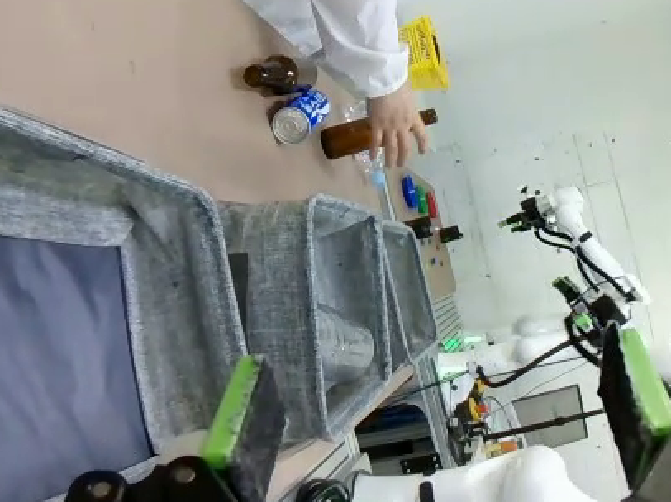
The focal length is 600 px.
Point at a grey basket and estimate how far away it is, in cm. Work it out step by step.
Position in the image: (309, 256)
Opposite edges: (298, 203), (324, 438)
Span in the image = sqrt((324 - 298)**2 + (438 - 203)**2) = 236 px
Real span ~ 20.0 cm
Distance from the camera = focal length * real span / span in the image = 600 * 20.0 / 236 = 50.8 cm
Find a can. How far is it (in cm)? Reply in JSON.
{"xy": [306, 111], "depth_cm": 77.3}
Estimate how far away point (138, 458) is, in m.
0.360
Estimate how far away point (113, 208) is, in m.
0.400
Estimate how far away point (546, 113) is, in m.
4.004
